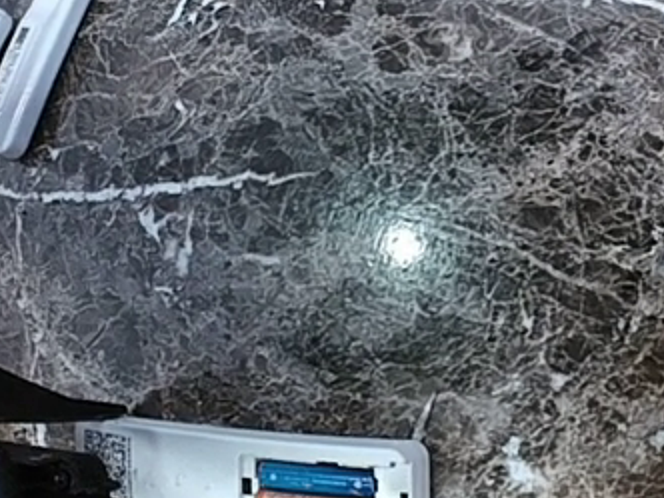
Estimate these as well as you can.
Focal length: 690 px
Distance of the point at (79, 183) from the lens, in cm?

About 33.6cm.

How far is the point at (247, 175) away from the point at (263, 5), in cm?

About 8.3cm.

I'm wondering how far the point at (19, 211) is from the point at (499, 221). [cm]

About 27.1cm.

Tell me the distance from the viewpoint to the point at (19, 211). [cm]

About 36.0cm.

Find the distance between the point at (457, 17) and the camera. [cm]

About 24.5cm.

Depth estimate for the point at (263, 5), please. [cm]

About 29.8cm.

